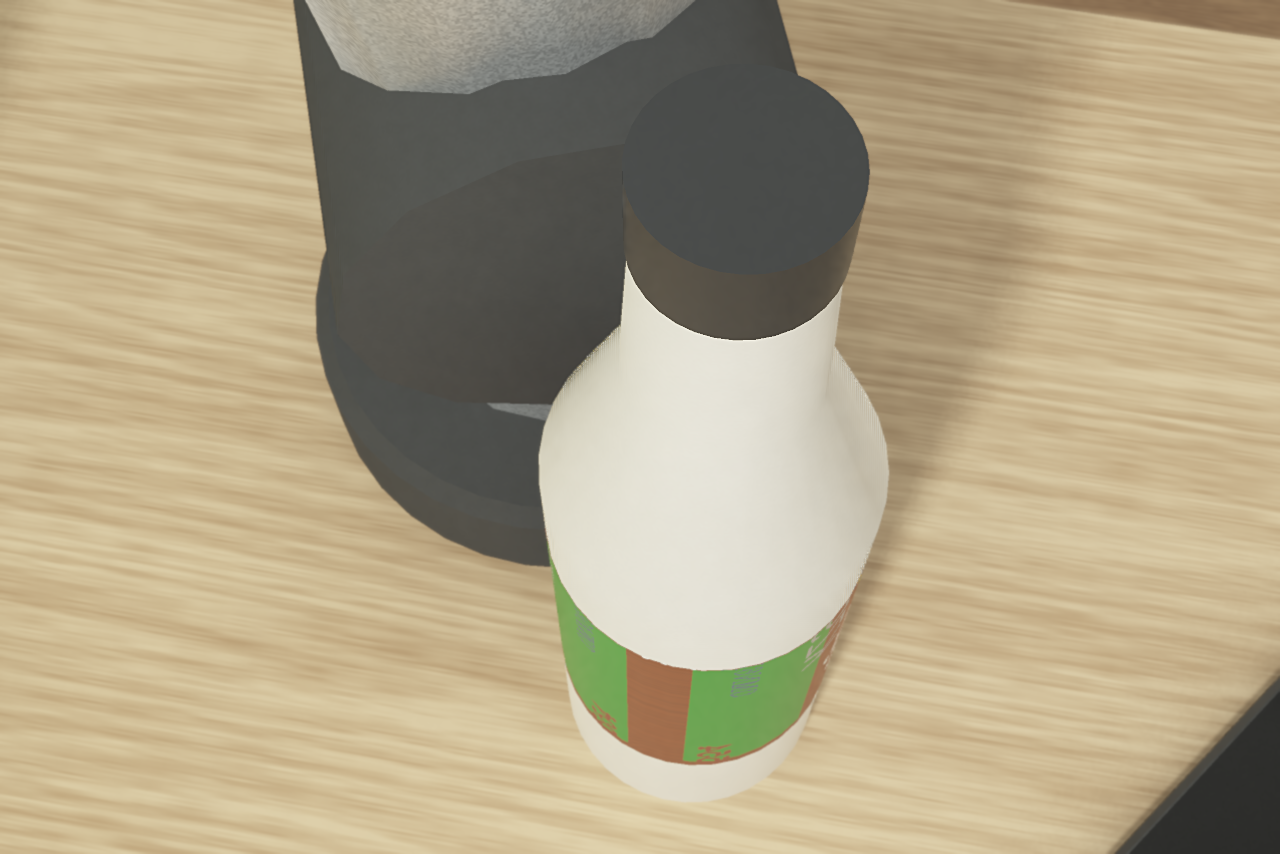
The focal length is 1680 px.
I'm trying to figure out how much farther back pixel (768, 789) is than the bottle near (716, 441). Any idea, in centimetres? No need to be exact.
16 centimeters.
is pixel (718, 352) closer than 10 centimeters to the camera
No.
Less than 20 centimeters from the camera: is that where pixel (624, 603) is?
No.
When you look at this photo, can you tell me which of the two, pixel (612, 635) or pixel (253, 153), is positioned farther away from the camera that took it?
Pixel (253, 153).
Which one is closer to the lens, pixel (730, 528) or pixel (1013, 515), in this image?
Pixel (730, 528).
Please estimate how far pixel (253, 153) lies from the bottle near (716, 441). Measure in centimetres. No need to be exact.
28 centimeters.
